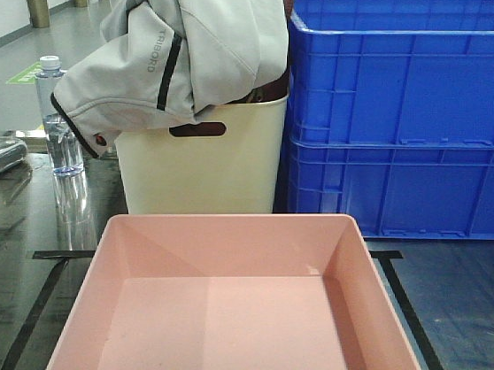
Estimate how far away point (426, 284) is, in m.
0.61
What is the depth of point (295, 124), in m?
0.64
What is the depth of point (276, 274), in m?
0.61
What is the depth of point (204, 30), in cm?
46.2
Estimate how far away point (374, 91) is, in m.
0.59
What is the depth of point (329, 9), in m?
0.83
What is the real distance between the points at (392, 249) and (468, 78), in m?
0.28
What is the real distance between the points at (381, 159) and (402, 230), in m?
0.14
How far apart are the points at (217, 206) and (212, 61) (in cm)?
25.4
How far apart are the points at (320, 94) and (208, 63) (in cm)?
18.7
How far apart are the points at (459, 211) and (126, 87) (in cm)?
53.1
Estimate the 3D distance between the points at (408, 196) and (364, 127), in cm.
14.2
